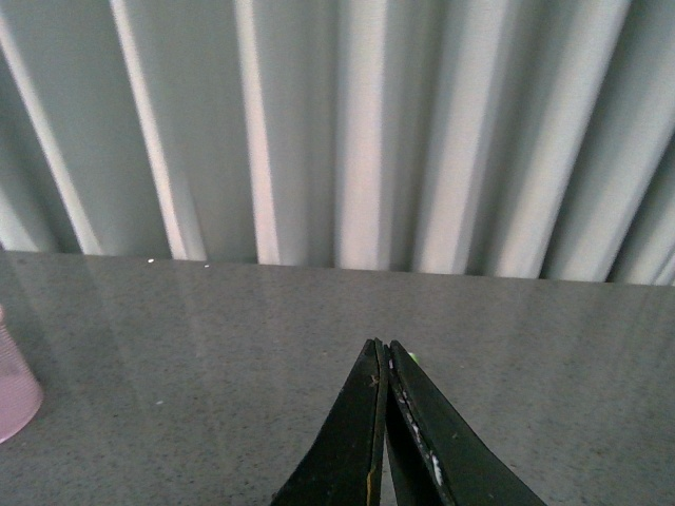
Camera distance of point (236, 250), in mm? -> About 620 mm from the camera.
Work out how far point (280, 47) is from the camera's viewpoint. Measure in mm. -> Depth: 438 mm.
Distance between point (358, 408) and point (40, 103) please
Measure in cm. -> Estimated: 55.1 cm.
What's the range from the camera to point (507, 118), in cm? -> Depth: 49.0 cm.
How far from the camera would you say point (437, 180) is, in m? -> About 0.512 m.
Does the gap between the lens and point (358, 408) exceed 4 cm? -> Yes.
